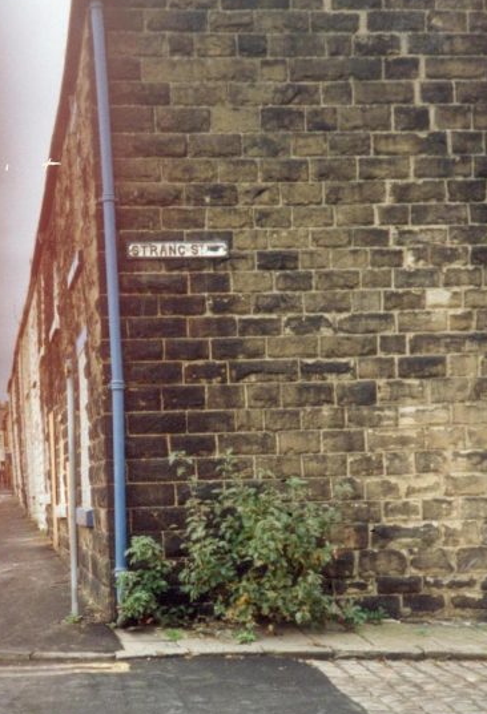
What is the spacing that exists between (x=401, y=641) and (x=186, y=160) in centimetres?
425

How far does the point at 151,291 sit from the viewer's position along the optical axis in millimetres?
8288

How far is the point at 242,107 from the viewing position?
844 centimetres

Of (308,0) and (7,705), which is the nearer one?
(7,705)

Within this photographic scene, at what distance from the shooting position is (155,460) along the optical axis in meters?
8.19

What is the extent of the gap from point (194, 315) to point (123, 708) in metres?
3.54

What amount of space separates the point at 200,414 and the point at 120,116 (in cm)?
258

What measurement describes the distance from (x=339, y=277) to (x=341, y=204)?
0.63 meters

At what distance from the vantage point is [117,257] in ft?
27.0

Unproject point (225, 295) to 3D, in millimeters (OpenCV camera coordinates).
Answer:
(-151, -513, 8338)

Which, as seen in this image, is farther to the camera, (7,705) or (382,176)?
(382,176)

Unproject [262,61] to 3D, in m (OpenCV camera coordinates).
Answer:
(0.16, -2.51, 8.47)

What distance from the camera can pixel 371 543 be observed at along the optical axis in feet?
27.3

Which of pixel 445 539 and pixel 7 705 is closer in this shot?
pixel 7 705

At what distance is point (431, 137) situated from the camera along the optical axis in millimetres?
8576

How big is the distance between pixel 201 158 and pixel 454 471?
3401 mm

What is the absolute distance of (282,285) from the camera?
27.5ft

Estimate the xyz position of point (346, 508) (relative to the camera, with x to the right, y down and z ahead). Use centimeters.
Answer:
(86, 127, 832)

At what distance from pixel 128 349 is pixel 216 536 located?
1.71 metres

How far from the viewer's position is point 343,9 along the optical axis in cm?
854

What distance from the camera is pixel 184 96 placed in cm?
840
